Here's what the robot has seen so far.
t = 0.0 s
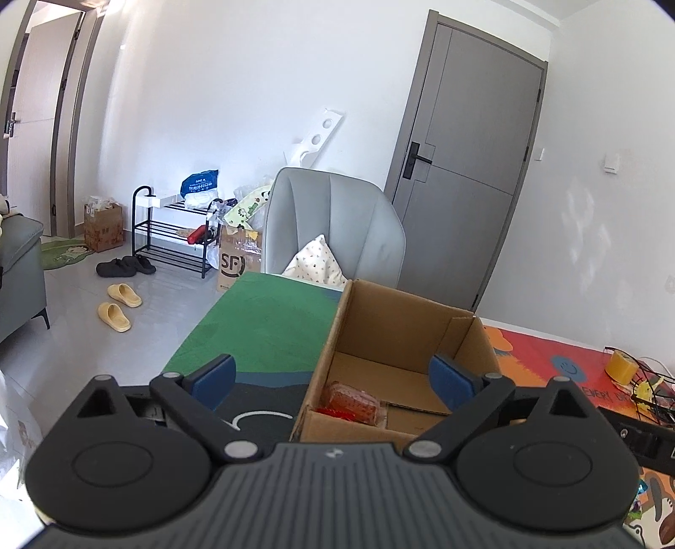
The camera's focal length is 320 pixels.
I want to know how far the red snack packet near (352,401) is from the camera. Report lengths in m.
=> Approximately 0.260 m
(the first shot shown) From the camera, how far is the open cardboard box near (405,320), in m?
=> Approximately 0.341 m
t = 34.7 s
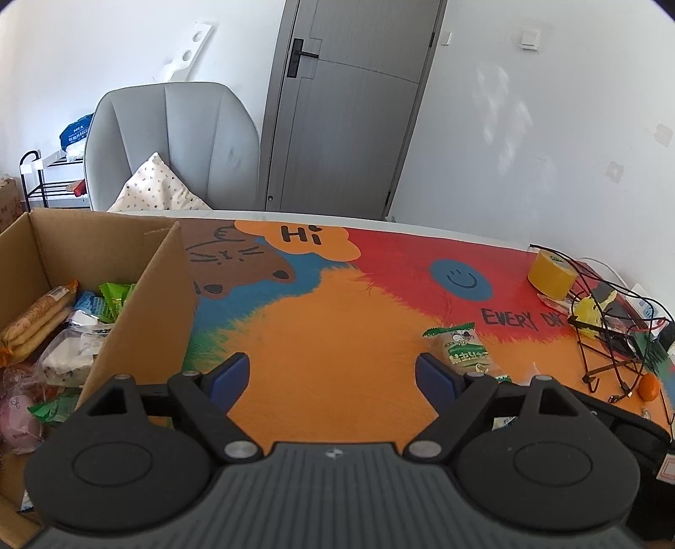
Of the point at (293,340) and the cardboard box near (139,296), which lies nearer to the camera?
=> The cardboard box near (139,296)
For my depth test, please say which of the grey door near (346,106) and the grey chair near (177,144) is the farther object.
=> The grey door
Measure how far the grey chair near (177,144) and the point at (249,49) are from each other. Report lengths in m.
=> Approximately 1.026 m
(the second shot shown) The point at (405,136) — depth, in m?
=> Approximately 1.697 m
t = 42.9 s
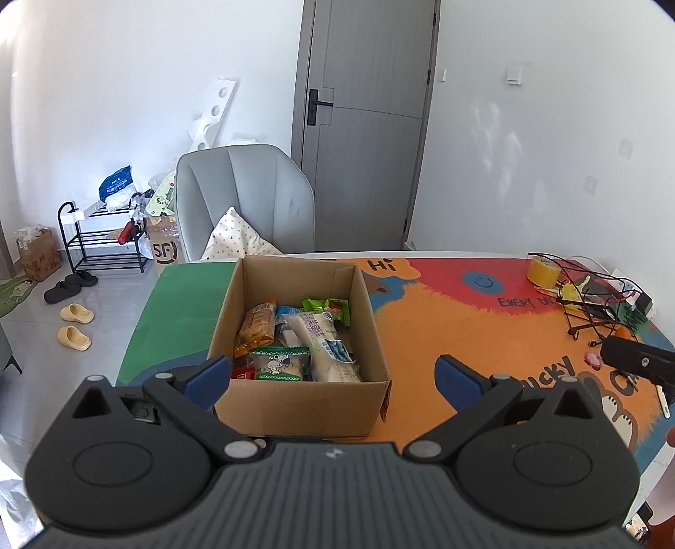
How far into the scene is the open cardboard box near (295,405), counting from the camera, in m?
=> Approximately 0.241 m
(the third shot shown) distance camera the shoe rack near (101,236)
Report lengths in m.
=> Approximately 1.719 m
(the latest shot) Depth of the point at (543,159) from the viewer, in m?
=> Approximately 0.939 m
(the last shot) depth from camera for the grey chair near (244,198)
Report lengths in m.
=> Approximately 0.932 m
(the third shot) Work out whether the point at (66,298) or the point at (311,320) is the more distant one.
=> The point at (66,298)
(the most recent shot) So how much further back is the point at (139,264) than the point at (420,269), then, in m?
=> Approximately 1.166 m
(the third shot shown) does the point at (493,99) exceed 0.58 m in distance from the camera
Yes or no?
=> Yes
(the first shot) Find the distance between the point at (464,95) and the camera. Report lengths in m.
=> Approximately 1.524 m
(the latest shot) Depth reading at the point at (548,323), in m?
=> Approximately 0.489 m
